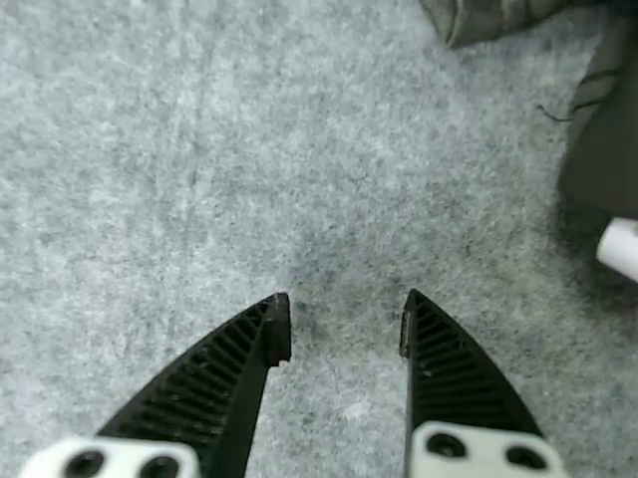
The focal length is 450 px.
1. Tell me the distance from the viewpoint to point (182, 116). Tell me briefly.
The z-distance from the camera to point (182, 116) is 124 millimeters.
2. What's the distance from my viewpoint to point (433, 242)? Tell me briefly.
Point (433, 242) is at a depth of 122 millimeters.
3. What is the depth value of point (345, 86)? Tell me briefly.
The z-distance from the camera to point (345, 86) is 118 millimeters.
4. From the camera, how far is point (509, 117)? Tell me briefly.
Point (509, 117) is at a depth of 115 millimeters.
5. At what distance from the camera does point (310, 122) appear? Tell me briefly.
Point (310, 122) has a depth from the camera of 120 millimeters.
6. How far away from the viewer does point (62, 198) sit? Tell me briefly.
From where the picture was taken, point (62, 198) is about 134 millimeters away.
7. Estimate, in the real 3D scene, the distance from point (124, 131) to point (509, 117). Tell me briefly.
In the real scene, point (124, 131) and point (509, 117) are separated by 103 millimeters, point to point.
